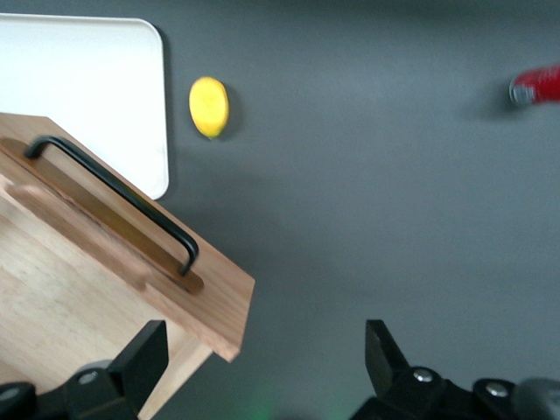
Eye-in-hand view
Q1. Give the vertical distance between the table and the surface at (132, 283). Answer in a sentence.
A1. Its height is 36.5 centimeters.

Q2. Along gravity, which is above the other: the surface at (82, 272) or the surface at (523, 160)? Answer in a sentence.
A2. The surface at (82, 272) is higher.

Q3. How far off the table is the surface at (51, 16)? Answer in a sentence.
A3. Its height is 0.0 centimeters.

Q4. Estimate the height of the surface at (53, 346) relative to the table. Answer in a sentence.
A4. Its height is 26.7 centimeters.

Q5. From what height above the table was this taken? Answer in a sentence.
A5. The camera is at 54.3 centimeters.

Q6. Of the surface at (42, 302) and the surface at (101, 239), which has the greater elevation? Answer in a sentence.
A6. The surface at (101, 239) is higher.

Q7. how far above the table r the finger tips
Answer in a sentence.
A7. The drop is 40.7 centimeters.

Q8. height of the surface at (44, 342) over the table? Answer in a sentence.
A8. It's 26.8 centimeters up.

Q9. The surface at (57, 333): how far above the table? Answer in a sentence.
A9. Its height is 26.8 centimeters.

